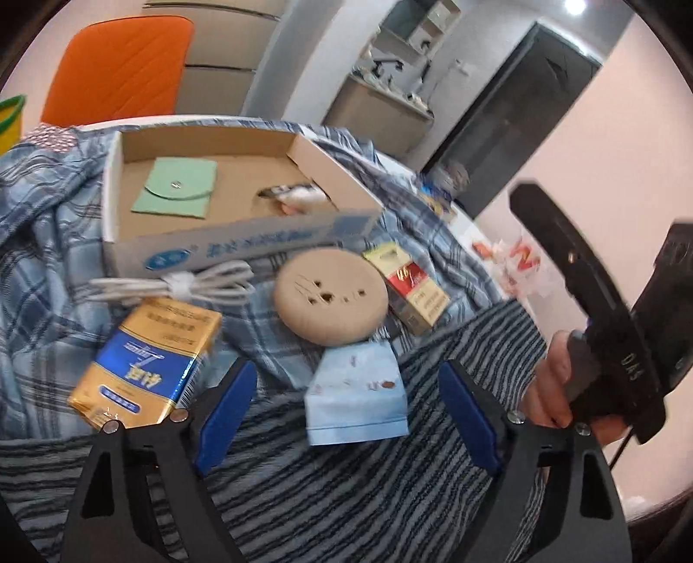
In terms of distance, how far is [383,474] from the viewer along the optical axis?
11.3cm

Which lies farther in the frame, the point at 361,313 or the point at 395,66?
the point at 395,66

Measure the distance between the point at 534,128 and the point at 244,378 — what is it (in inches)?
132.13

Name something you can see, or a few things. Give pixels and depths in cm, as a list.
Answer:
- shallow cardboard box (243, 242): 17.1 cm
- gold-blue carton (147, 364): 9.2 cm
- light blue packet (355, 398): 10.3 cm
- small plush toy (294, 196): 22.9 cm
- grey striped cloth (346, 498): 9.2 cm
- green felt pouch (178, 186): 19.7 cm

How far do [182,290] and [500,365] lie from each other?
0.252 m

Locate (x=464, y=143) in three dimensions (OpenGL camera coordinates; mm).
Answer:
(1370, 1670, -2512)

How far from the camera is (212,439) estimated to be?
62mm

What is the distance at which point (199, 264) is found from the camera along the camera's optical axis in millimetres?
160

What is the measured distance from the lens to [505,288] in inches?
16.72

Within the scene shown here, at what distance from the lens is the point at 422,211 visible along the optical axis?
363 millimetres

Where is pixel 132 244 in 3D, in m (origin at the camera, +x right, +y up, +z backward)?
(-0.117, 0.025, -0.110)

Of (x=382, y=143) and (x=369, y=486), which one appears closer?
(x=369, y=486)

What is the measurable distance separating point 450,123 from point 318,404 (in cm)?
213.1

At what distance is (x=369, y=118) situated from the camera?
132.7cm

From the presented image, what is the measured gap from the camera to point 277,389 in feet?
0.495

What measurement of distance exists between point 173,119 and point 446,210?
491mm

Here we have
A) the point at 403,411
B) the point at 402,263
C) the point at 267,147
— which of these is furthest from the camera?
the point at 267,147

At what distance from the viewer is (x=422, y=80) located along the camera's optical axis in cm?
158.3
